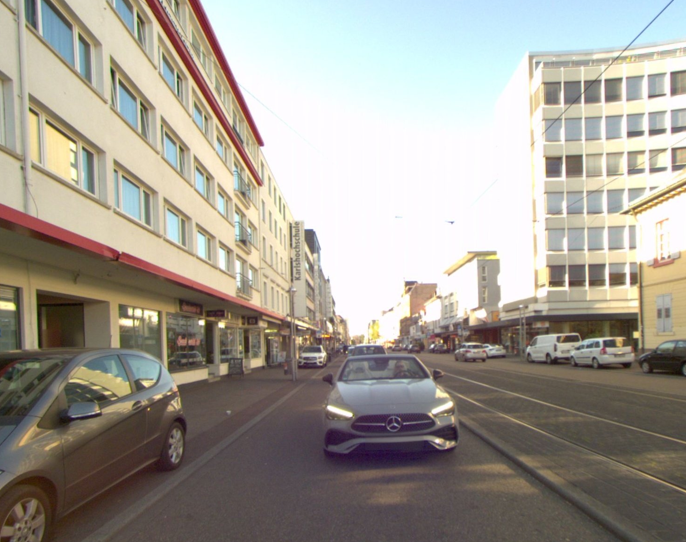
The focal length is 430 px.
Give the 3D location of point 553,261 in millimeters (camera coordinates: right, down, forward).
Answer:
(18599, -772, 36893)

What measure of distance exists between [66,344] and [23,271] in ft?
14.5

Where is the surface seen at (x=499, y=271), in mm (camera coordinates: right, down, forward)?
(21435, 100, 57132)

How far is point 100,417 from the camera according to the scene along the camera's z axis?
4.05 meters

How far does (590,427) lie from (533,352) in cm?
2369

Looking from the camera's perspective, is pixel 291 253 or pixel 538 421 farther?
pixel 291 253

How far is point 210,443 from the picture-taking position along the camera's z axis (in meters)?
7.26

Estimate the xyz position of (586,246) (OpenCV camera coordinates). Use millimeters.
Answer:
(21486, -2082, 36955)

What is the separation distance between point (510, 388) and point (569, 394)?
75.5 inches

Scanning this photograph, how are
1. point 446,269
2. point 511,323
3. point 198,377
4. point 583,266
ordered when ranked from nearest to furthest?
point 198,377 → point 583,266 → point 511,323 → point 446,269

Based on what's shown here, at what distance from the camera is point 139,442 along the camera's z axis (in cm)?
449

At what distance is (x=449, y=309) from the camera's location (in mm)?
74322

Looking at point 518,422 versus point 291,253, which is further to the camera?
point 291,253

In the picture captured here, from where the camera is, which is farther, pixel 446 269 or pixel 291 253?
pixel 446 269

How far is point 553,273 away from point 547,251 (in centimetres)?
592

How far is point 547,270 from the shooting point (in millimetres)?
37021

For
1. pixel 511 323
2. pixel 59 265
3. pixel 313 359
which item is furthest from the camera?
pixel 511 323

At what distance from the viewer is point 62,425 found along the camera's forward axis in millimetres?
3464

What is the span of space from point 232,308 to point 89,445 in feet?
52.0

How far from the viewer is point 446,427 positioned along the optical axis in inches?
203

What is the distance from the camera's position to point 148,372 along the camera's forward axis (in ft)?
17.8

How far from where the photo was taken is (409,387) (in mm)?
6500

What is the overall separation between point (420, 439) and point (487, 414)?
4.42 meters
